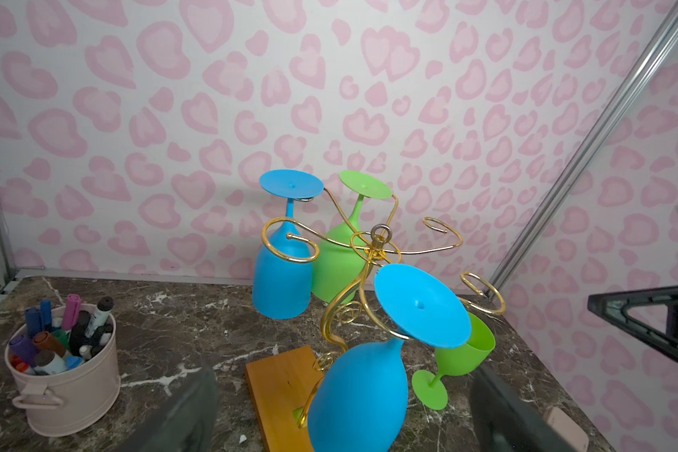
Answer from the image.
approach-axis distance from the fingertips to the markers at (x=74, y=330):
194 millimetres
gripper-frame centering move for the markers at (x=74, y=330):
329 millimetres to the left, 187 millimetres down
